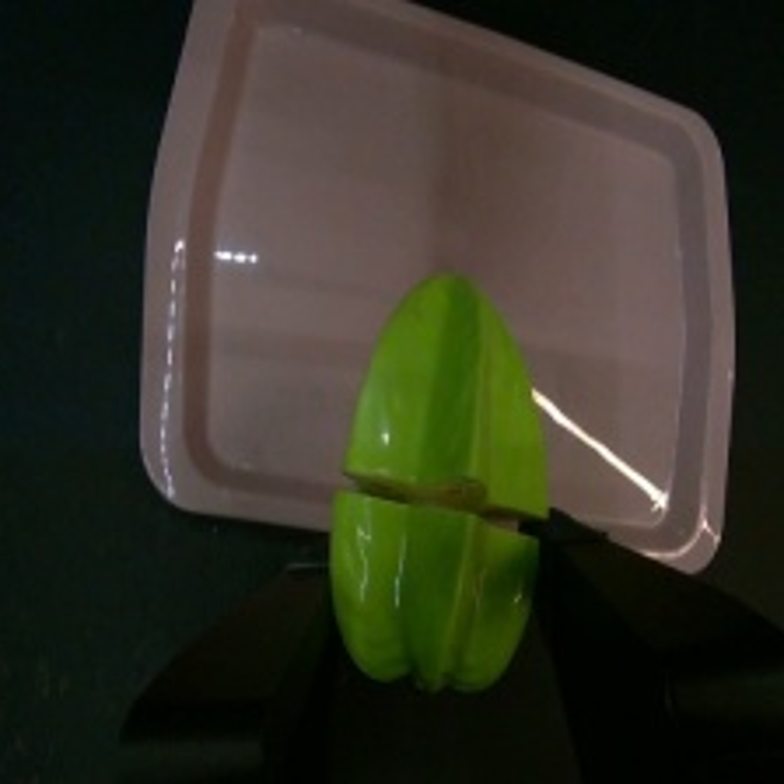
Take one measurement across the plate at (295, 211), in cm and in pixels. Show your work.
Real size ≈ 21.5 cm
Opposite edges: (149, 241), (733, 308)
Size in pixels = sqrt((733 - 149)^2 + (308 - 241)^2) = 588 px
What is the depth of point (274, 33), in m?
0.184
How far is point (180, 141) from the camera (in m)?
0.165
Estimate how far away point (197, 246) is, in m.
0.169
